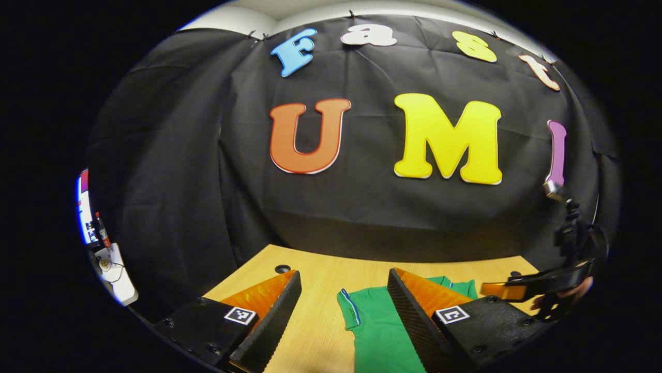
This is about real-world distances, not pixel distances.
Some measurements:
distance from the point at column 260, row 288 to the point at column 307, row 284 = 31.6 centimeters
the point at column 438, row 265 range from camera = 37.1 centimeters
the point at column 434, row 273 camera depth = 33.6 centimeters
